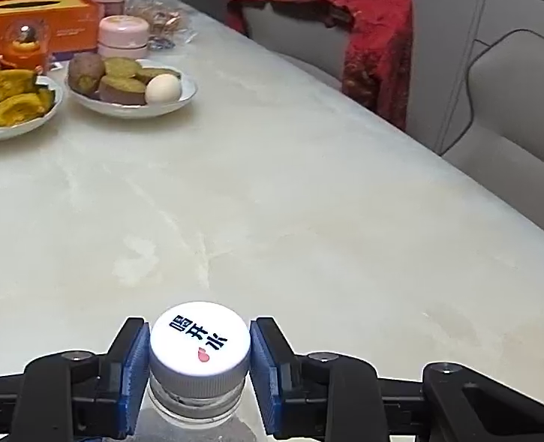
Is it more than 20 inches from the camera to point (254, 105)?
Yep.
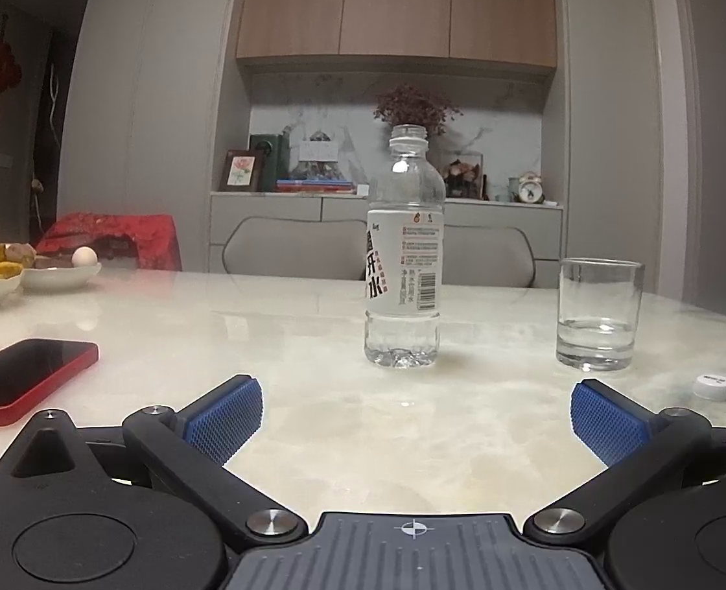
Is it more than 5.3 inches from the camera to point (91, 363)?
Yep.
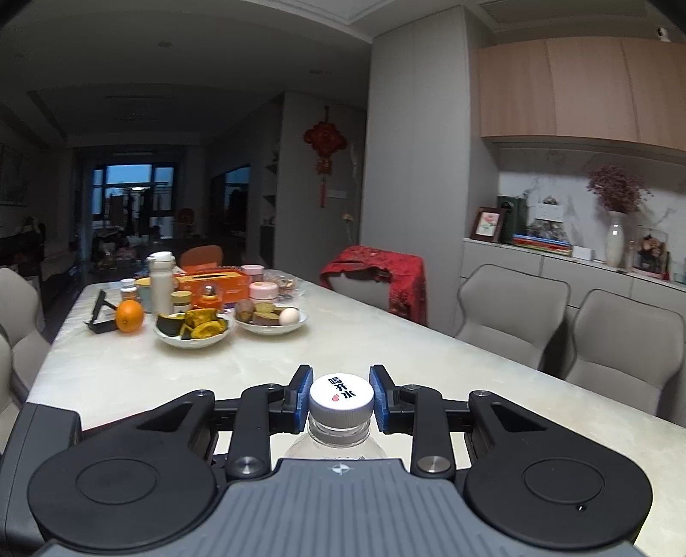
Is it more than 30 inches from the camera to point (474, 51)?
Yep.
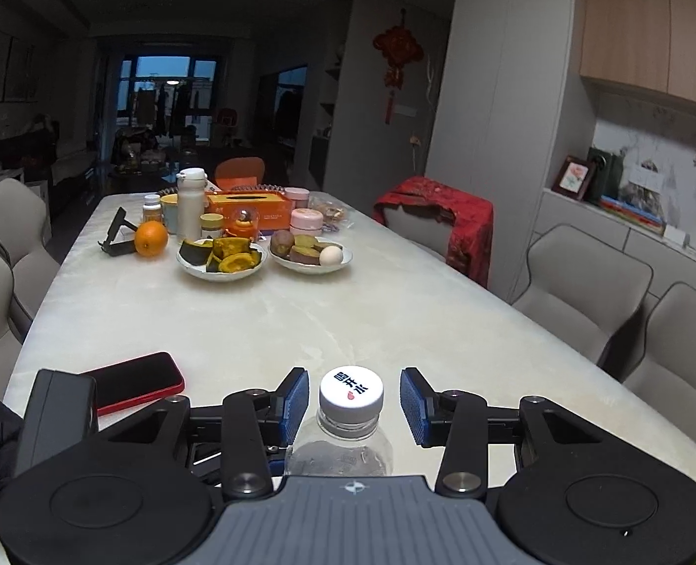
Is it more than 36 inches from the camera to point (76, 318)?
Nope.
